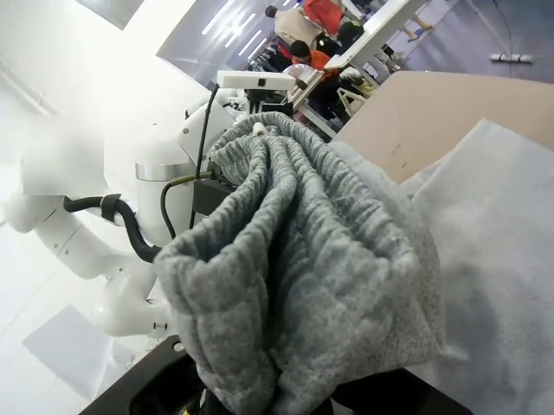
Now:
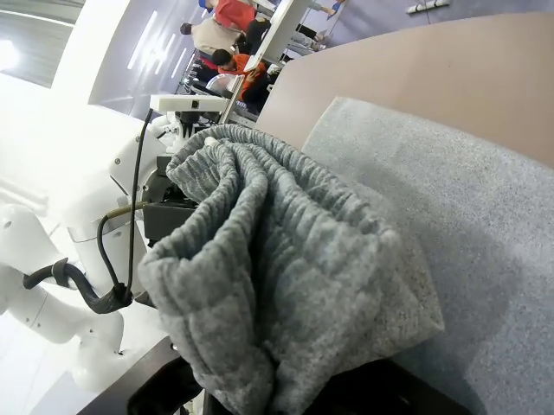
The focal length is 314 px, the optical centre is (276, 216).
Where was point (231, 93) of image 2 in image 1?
[305, 85]
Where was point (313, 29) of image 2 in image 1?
[392, 48]
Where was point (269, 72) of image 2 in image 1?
[341, 76]
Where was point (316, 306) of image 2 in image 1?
moved
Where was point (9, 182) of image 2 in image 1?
[55, 108]
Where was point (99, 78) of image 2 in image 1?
[173, 34]
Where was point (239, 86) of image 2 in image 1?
[316, 80]
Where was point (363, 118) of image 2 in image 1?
[510, 143]
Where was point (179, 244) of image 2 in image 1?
on the gripper
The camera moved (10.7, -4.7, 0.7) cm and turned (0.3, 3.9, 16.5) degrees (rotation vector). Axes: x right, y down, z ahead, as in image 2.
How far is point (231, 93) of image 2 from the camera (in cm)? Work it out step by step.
Match in image 1: (305, 85)
Lens distortion: too large to triangulate
Estimated depth ≈ 198.6 cm
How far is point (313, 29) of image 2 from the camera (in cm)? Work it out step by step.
Match in image 1: (392, 48)
Lens distortion: too large to triangulate
Estimated depth ≈ 396.8 cm
